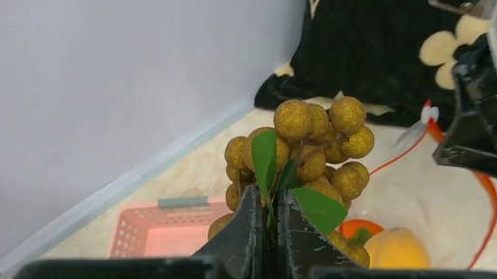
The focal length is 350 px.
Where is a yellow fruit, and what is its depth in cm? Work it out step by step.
Pixel: (291, 120)
Endpoints: (273, 119), (312, 119)
Apparent span = 312 - 273 = 39 px
Real span ≈ 2.1 cm
Distance = focal length * real span / apparent span = 350 * 2.1 / 39 = 18.8 cm
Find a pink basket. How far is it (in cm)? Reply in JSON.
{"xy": [164, 227], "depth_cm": 58.9}
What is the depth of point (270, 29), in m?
0.640
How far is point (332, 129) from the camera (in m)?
0.203
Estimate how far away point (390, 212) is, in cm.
53.2
